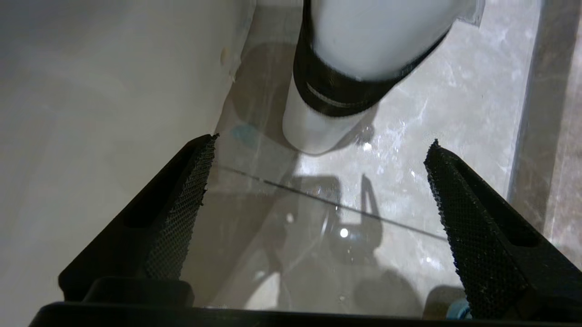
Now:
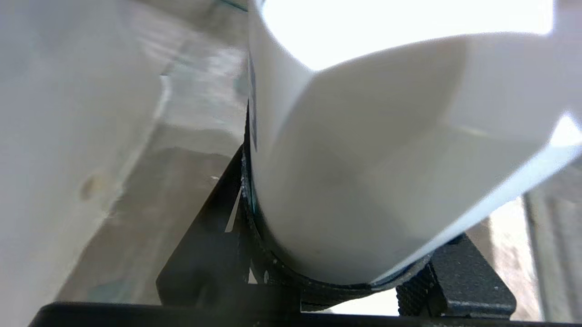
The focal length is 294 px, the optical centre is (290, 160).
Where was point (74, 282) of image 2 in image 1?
[222, 124]
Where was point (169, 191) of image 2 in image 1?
[272, 61]
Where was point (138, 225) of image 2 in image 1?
[255, 86]
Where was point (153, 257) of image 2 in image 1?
[268, 109]
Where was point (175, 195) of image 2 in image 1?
[277, 64]
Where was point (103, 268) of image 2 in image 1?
[237, 115]
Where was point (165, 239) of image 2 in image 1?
[274, 96]
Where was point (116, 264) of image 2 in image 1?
[245, 113]
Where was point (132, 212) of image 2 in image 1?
[249, 78]
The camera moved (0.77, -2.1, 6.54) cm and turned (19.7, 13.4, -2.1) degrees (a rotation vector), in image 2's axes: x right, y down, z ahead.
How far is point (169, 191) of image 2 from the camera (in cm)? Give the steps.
Same point in image 1: (272, 61)
Lens distortion: small
Without the rotation = (272, 61) rotated by (-19.7, -13.4, 2.1) degrees = (205, 162)
Shift in x = 205 − 169 = 36 px
Pixels from centre = 205 − 290 = -85 px
Depth = (focal length × move right − pixels from centre × move ahead) ÷ shift = (294 × 0.77 − (-85) × 6.54) ÷ 36 = (226.38 − (-555.9)) ÷ 36 = 782.28 ÷ 36 = 21.7 cm
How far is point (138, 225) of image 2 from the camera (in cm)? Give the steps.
Same point in image 1: (255, 86)
Lens distortion: small
Without the rotation = (255, 86) rotated by (-19.7, -13.4, 2.1) degrees = (184, 185)
Shift in x = 184 − 138 = 46 px
Pixels from centre = 184 − 290 = -106 px
Depth = (focal length × move right − pixels from centre × move ahead) ÷ shift = (294 × 0.77 − (-106) × 6.54) ÷ 46 = (226.38 − (-693.24)) ÷ 46 = 919.62 ÷ 46 = 20.0 cm
